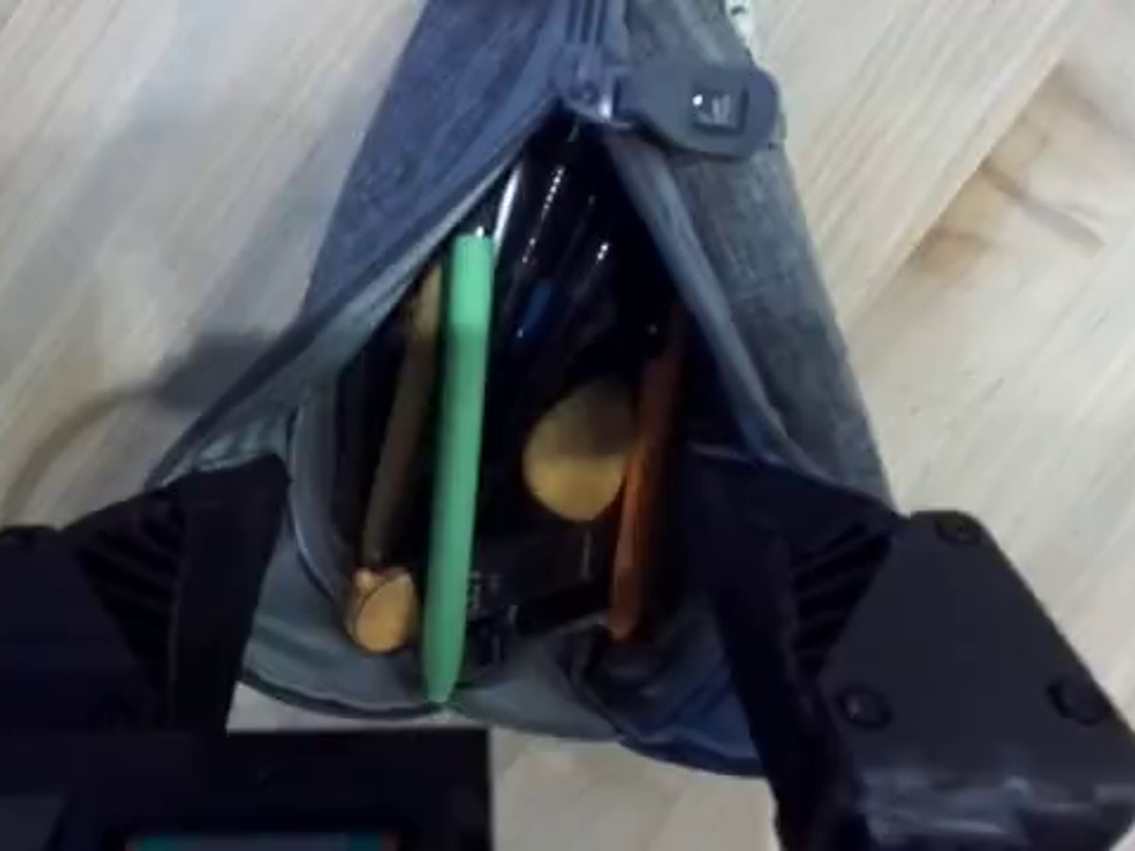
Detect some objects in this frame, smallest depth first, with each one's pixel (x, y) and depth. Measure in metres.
1. green pen: [471, 256], 0.200 m
2. yellow round object: [384, 606], 0.213 m
3. brown wooden stick: [381, 613], 0.213 m
4. orange pen: [658, 388], 0.227 m
5. yellow round object: [575, 459], 0.230 m

